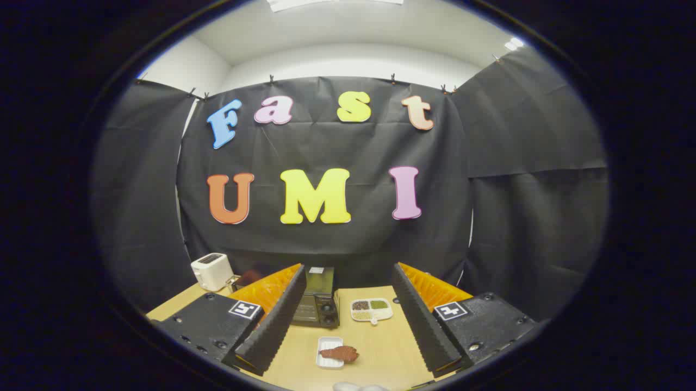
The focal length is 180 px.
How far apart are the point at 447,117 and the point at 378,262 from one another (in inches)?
43.10

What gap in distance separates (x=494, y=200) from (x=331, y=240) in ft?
2.912

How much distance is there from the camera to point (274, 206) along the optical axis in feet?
2.706

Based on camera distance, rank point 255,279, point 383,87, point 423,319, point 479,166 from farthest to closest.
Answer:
1. point 383,87
2. point 479,166
3. point 255,279
4. point 423,319

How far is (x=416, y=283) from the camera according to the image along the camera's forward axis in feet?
0.346

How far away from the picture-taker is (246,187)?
31.77 inches

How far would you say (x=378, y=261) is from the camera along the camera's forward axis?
841 mm

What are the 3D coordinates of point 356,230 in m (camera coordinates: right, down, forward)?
(0.019, 0.181, 0.842)

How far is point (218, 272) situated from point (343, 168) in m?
0.876

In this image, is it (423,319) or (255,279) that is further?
(255,279)

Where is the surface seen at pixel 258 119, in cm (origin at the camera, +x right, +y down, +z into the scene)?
(-55.9, -53.3, 82.3)

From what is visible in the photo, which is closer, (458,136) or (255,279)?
(255,279)

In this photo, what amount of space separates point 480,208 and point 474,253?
300 mm

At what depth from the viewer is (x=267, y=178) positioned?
83.1 cm

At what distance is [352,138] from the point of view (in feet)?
2.879

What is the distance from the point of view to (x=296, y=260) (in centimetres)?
79.9

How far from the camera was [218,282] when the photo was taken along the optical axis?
528mm

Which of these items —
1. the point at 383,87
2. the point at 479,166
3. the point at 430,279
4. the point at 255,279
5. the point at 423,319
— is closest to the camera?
the point at 423,319

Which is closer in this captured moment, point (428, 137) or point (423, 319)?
point (423, 319)

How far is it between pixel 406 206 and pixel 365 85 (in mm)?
897

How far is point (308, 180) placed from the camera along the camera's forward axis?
0.860 meters

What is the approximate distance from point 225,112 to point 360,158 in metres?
1.005

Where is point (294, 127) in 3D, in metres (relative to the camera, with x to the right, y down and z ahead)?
(-0.323, -0.448, 0.853)
